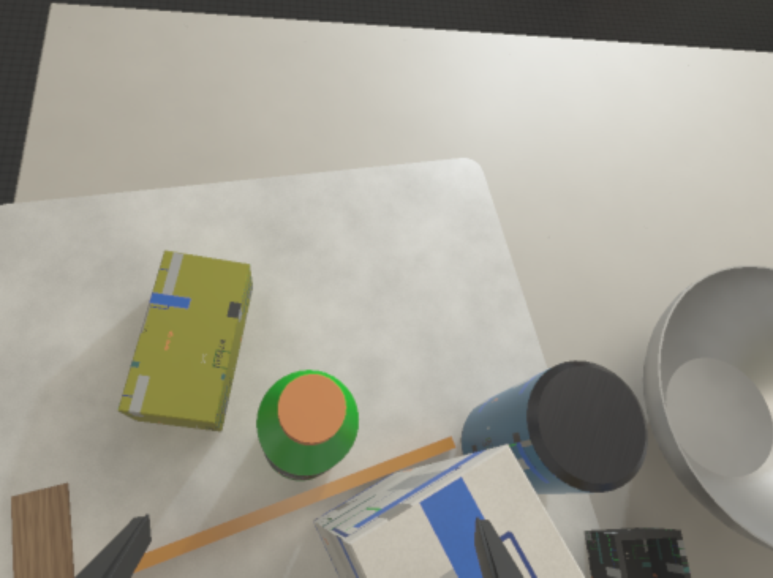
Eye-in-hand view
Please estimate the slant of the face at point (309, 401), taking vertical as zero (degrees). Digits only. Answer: 90
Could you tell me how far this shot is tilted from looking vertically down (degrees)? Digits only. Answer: 23
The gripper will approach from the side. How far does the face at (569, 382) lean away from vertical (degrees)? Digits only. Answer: 90
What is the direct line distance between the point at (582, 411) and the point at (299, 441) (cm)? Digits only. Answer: 14
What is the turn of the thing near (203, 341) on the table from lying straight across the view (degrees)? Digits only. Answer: 84
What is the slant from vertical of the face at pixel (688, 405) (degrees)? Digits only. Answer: 90
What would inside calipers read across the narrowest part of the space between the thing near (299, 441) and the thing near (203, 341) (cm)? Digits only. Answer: 3
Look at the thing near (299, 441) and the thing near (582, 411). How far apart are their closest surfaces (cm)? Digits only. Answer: 8
